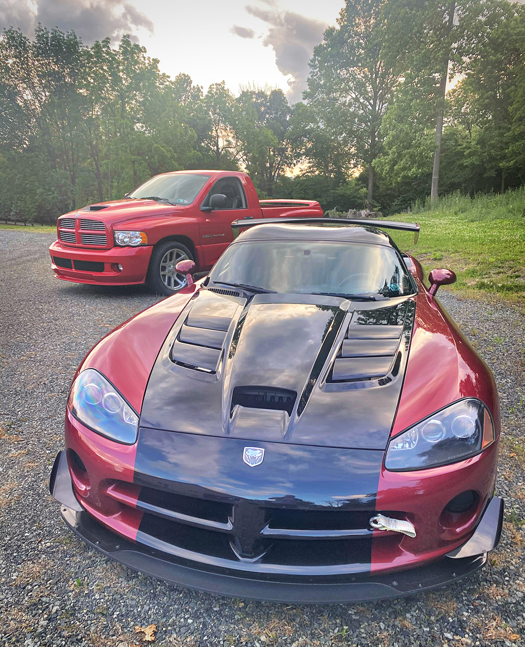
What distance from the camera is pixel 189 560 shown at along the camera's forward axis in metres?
1.56

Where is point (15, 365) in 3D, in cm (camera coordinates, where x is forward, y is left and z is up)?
(412, 229, -38)

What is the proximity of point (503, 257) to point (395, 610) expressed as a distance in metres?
8.50

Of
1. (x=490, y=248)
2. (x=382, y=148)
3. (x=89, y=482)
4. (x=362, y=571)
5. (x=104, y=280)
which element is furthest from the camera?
(x=382, y=148)

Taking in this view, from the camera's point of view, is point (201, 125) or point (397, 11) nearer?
point (397, 11)

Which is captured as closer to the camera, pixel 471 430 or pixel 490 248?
pixel 471 430

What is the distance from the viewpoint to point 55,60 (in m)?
36.8

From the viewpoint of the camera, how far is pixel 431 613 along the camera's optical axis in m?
1.69

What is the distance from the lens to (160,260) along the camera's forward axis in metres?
6.46

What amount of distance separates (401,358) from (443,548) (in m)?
0.81

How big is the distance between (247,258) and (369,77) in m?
42.1

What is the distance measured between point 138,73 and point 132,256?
111 ft

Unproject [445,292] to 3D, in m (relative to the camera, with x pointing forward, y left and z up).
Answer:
(7.35, -3.01, 0.51)

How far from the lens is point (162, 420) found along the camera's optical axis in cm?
179

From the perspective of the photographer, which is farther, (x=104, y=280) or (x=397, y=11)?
(x=397, y=11)

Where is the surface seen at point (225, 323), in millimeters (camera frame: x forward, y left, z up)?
(2506, 207, 1)

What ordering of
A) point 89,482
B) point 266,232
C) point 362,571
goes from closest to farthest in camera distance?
1. point 362,571
2. point 89,482
3. point 266,232

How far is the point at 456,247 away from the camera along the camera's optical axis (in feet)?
33.6

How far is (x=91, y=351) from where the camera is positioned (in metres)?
2.35

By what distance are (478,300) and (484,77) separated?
24.0 m

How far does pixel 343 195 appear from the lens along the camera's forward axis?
143 feet

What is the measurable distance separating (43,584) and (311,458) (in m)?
1.22

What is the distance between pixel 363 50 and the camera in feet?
126
